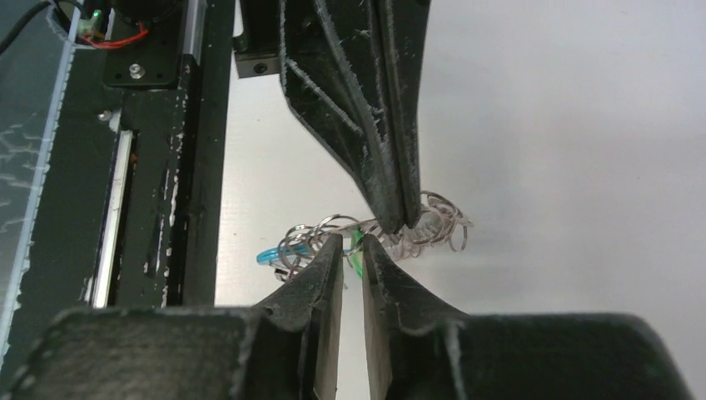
> For my depth test, please say which of pixel column 2, row 244 and pixel column 514, row 46 is the farther object.
I think pixel column 514, row 46.
> Camera distance of pixel column 486, row 153 in inches?
14.0 inches or so.
> Is pixel column 671, row 112 at a shallower depth than pixel column 486, row 255? True or false?
False.
> Less than 10 inches between the lens and pixel column 405, row 54? True or false?
True.
> Report the point-to-point distance between pixel column 246, row 120 and pixel column 486, row 153. Answer in inches.
Roughly 9.5 inches.
> What's the distance to pixel column 246, row 120 from the camera position in inches?
It's 14.0 inches away.
> Estimate the true distance between pixel column 671, row 112 and pixel column 2, row 244. Answer in inches.
Close to 26.0 inches.
